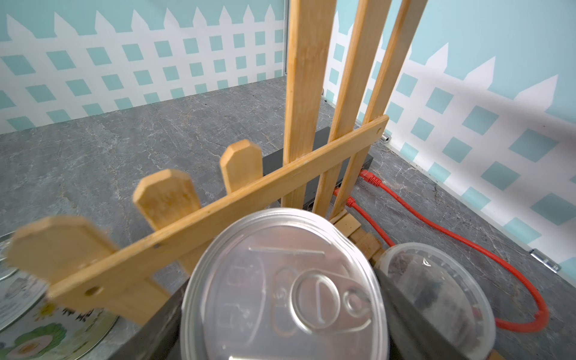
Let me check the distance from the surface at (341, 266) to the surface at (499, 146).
34.2 cm
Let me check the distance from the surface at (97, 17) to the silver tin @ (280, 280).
55.5 cm
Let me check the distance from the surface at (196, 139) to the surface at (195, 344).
35.6 cm
